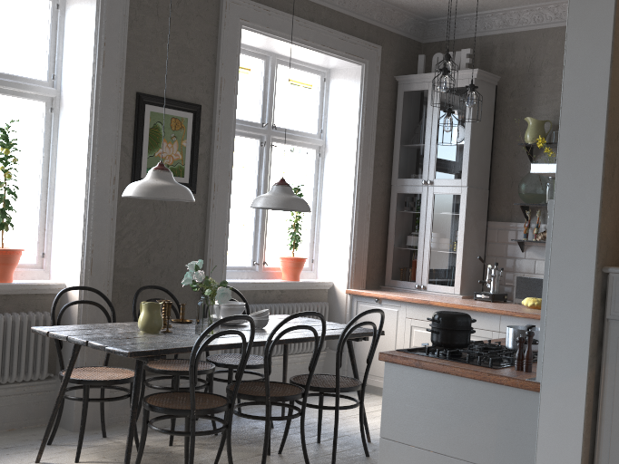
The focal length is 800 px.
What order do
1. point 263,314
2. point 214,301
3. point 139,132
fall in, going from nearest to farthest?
point 214,301 → point 263,314 → point 139,132

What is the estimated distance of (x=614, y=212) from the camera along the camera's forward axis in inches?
108

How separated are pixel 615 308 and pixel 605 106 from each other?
2.25 ft

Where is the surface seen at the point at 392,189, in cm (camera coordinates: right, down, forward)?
(74, -38, 713)

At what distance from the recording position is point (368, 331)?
16.6 ft

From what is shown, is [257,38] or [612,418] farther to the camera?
[257,38]

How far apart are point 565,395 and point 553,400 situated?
0.05m

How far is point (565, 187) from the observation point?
2.75 m

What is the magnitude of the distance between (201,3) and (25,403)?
288 cm

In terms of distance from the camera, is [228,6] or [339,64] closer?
[228,6]

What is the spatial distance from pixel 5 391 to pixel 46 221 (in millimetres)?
1100

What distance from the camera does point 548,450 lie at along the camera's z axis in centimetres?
275

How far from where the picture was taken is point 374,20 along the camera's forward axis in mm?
6941

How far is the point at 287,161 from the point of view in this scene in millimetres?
11803

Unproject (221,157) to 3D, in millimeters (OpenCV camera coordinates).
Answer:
(-620, -532, 5791)

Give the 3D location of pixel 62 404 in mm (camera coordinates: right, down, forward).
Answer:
(-1423, 999, 4721)

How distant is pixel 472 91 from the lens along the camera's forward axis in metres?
5.40

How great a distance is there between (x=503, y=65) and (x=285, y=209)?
304cm

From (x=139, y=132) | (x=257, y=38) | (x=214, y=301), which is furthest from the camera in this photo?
(x=257, y=38)

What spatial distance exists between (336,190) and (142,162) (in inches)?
83.6

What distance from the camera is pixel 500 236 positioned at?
676 cm

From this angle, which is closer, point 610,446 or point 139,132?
point 610,446

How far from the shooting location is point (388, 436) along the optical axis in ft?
10.9
